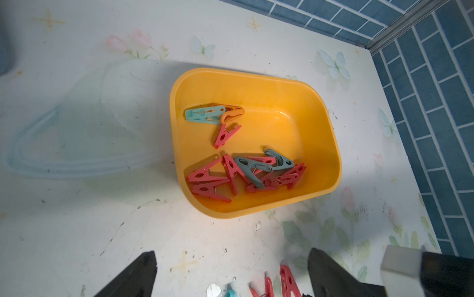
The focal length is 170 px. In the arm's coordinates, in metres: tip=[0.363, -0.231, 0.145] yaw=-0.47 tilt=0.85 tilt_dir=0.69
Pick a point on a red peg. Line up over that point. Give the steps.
Red peg: at (232, 169)
Going straight down, the gripper lands at: (188, 230)
Gap right in the picture ≈ 0.055 m
Gap up in the picture ≈ 0.075 m
Picture right, in the arm's axes = (cos(yaw), sin(yaw)) = (cos(-0.47), sin(-0.47)) = (0.892, -0.453)
Picture up, in the arm's axes = (-sin(yaw), cos(yaw)) = (0.453, 0.892)
Move = gap right × picture right + gap up × picture up = 0.055 × (0.892, -0.453) + 0.075 × (0.453, 0.892) = (0.083, 0.042) m
New position = tip + move = (0.363, -0.231) + (0.083, 0.042) = (0.446, -0.189) m
Distance to move = √(0.083² + 0.042²) = 0.093 m
Already lined up (within 0.02 m)? 0.093 ≥ 0.02, so no
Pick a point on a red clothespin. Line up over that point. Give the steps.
Red clothespin: at (226, 134)
Going straight down, the gripper lands at: (188, 230)
Gap right in the picture ≈ 0.044 m
Gap up in the picture ≈ 0.125 m
Picture right, in the arm's axes = (cos(yaw), sin(yaw)) = (cos(-0.47), sin(-0.47)) = (0.892, -0.453)
Picture up, in the arm's axes = (-sin(yaw), cos(yaw)) = (0.453, 0.892)
Move = gap right × picture right + gap up × picture up = 0.044 × (0.892, -0.453) + 0.125 × (0.453, 0.892) = (0.096, 0.092) m
New position = tip + move = (0.363, -0.231) + (0.096, 0.092) = (0.459, -0.139) m
Distance to move = √(0.096² + 0.092²) = 0.133 m
Already lined up (within 0.02 m)? 0.133 ≥ 0.02, so no
